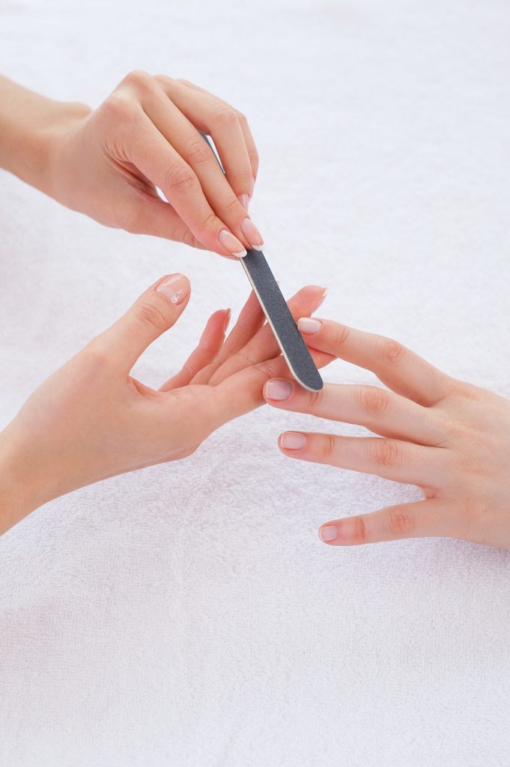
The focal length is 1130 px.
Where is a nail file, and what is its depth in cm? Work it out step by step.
Location: (278, 315)
Edges: (201, 133), (312, 389)
Span in the image = sqrt((312 - 201)^2 + (389 - 133)^2) = 279 px
Physical span: about 12.8 cm
Distance = focal length * physical span / span in the image = 1130 * 12.8 / 279 = 51.8 cm
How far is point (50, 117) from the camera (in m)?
0.650
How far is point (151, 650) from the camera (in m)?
0.517
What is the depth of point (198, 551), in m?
0.547
